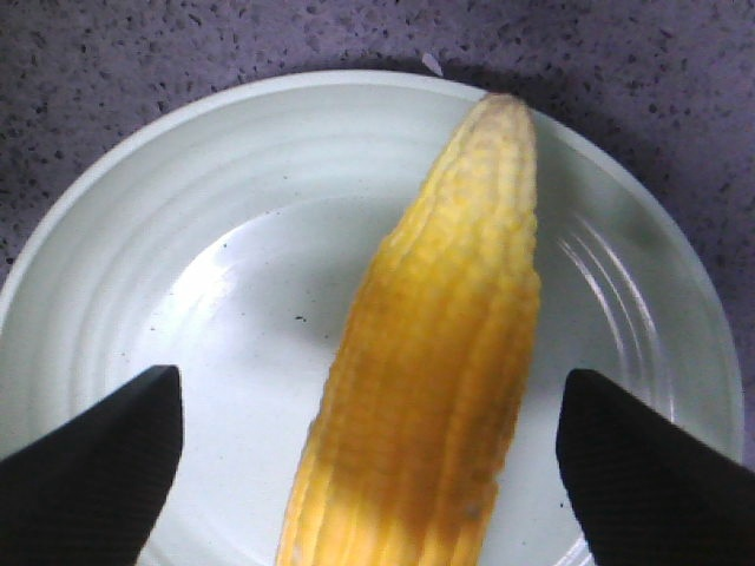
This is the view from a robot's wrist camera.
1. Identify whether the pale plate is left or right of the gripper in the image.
left
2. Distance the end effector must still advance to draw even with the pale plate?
approx. 58 mm
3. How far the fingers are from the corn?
approx. 9 mm
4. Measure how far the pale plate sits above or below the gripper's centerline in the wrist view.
14 mm up
